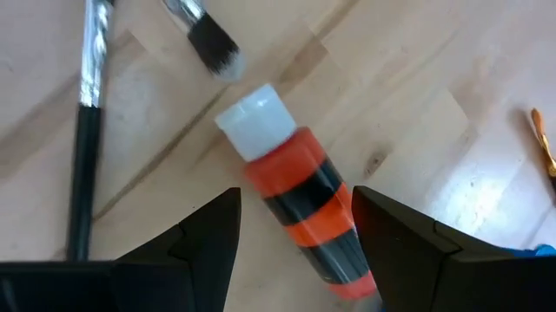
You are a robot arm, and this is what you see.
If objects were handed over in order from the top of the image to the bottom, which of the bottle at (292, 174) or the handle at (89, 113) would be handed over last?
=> the bottle
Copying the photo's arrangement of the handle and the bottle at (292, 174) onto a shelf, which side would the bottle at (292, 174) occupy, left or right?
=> right
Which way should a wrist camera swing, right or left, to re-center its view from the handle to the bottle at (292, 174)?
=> right
